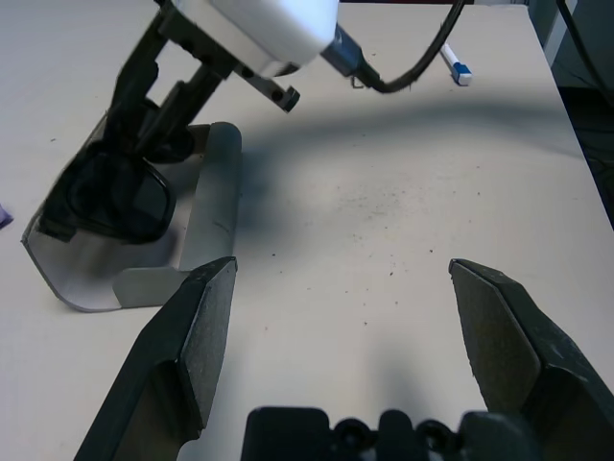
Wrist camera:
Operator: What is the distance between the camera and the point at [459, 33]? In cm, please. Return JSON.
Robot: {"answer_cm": 48.4}
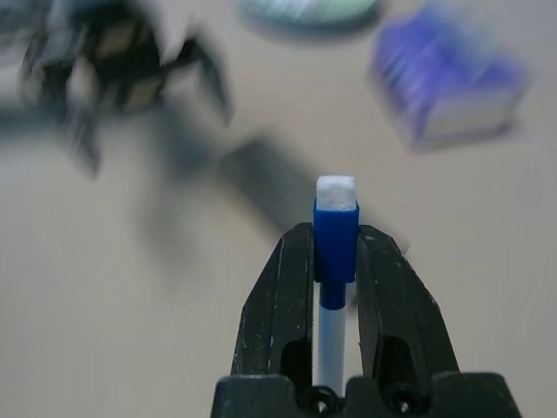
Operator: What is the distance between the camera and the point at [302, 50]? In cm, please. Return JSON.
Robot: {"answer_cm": 47.0}
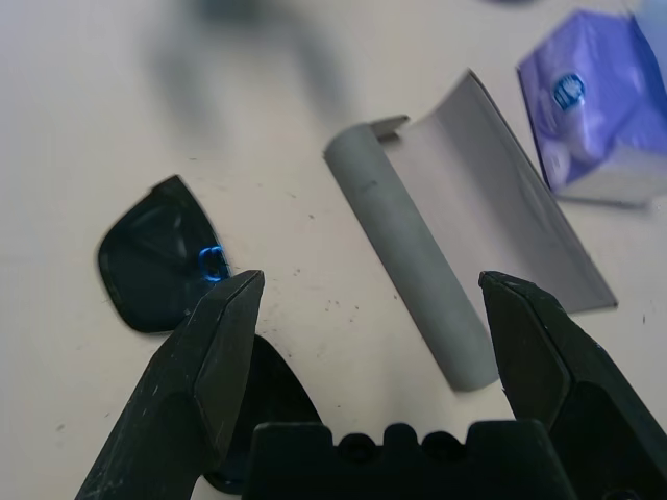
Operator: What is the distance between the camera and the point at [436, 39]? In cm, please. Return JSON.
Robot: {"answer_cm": 30.7}
